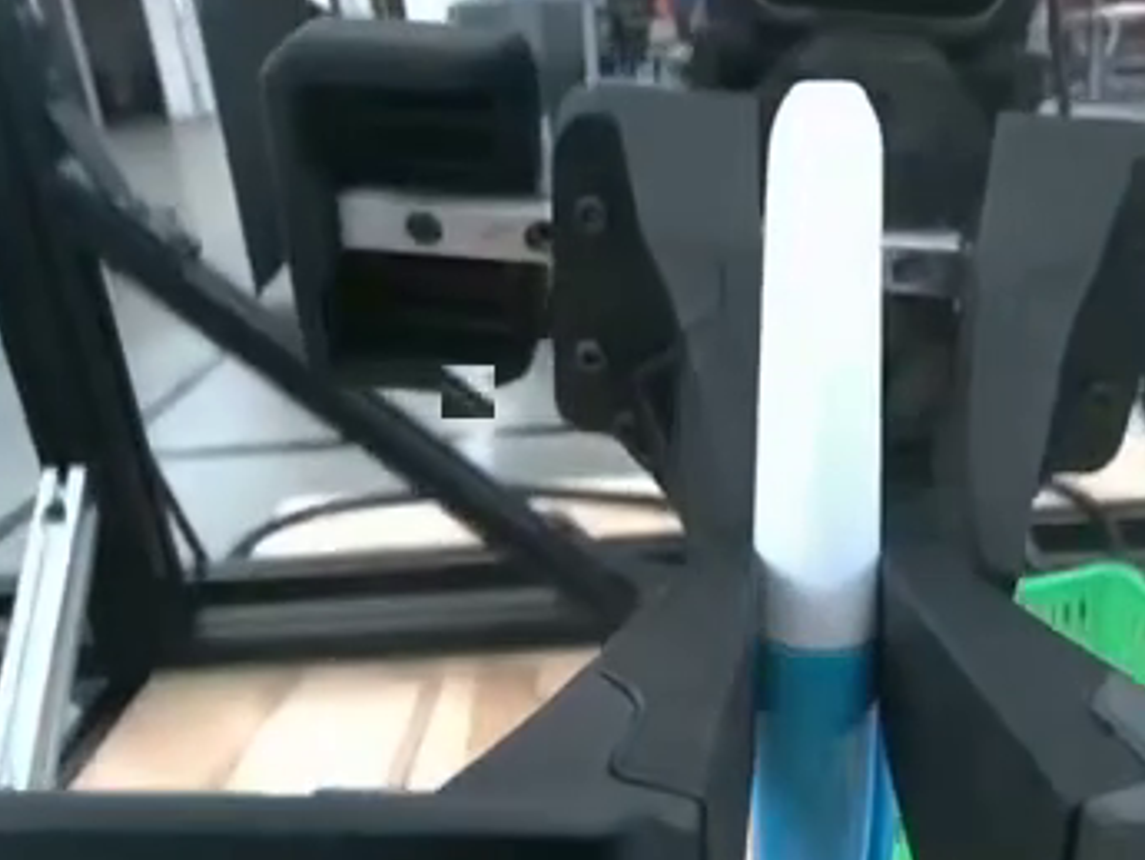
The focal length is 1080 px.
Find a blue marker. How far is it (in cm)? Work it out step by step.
Pixel: (821, 795)
Edge pixels: (755, 529), (881, 529)
Apparent size = 881 − 755 = 126 px
Real size ≈ 1.1 cm
Distance = focal length × real size / apparent size = 1080 × 1.1 / 126 = 9.4 cm
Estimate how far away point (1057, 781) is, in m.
0.06
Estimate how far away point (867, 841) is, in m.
0.10
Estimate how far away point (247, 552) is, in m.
0.57
